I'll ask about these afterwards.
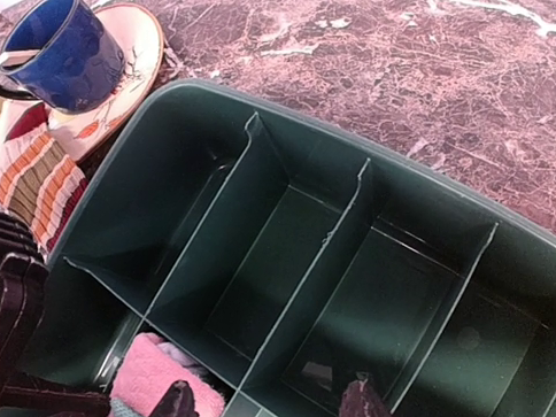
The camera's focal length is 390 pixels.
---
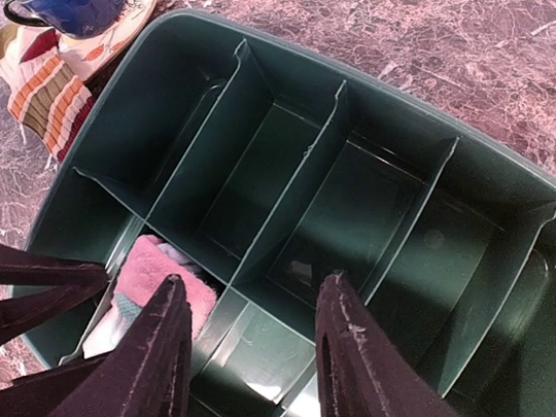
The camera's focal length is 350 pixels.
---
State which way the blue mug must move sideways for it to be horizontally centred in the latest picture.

right

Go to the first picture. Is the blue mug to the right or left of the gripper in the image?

left

